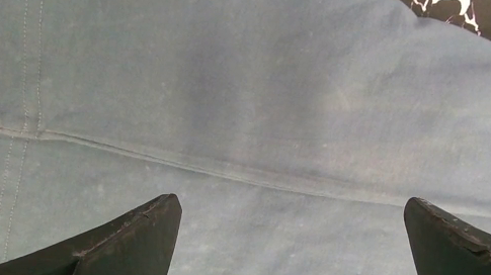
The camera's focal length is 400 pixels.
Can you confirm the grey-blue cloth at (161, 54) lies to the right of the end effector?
No
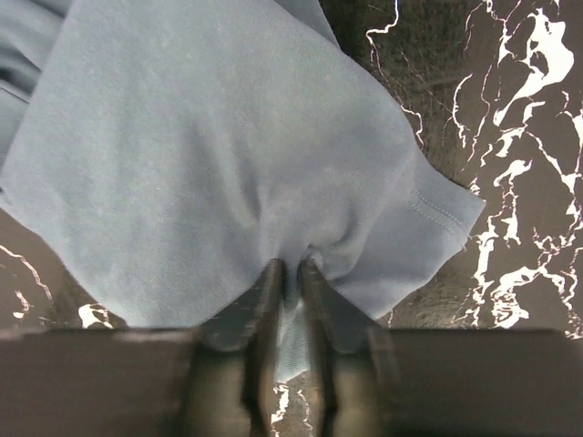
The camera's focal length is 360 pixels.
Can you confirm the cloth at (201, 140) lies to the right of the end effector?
No
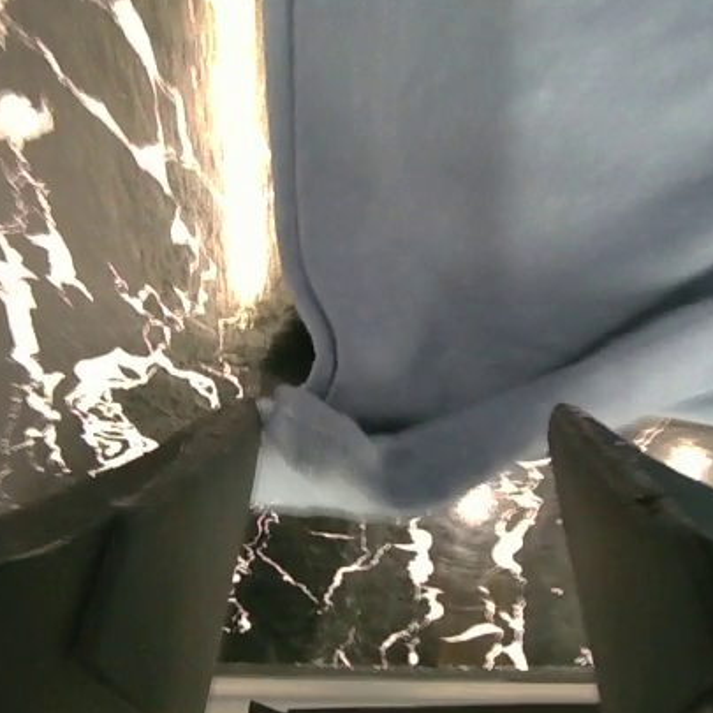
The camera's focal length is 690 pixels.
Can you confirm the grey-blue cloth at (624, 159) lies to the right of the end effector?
Yes
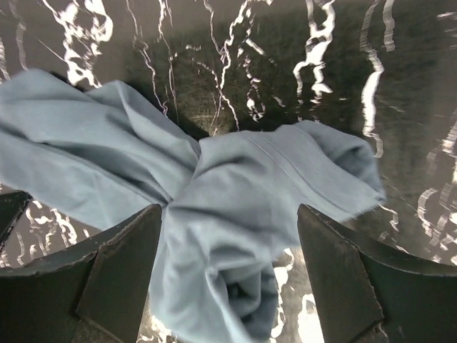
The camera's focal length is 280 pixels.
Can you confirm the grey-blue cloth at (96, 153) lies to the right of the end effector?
No
